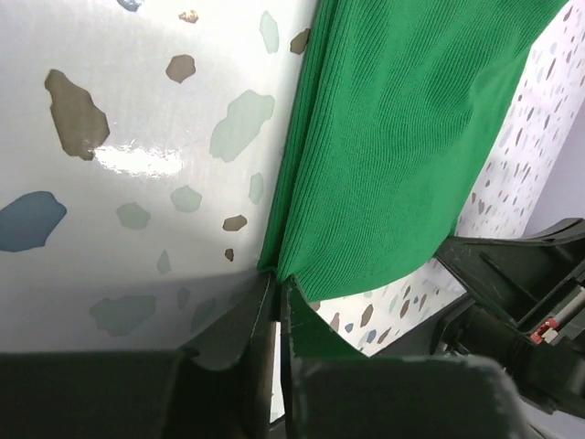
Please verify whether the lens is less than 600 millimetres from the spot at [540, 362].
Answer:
yes
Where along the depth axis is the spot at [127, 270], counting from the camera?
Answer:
around 103 millimetres
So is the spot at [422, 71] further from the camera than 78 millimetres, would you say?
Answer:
yes
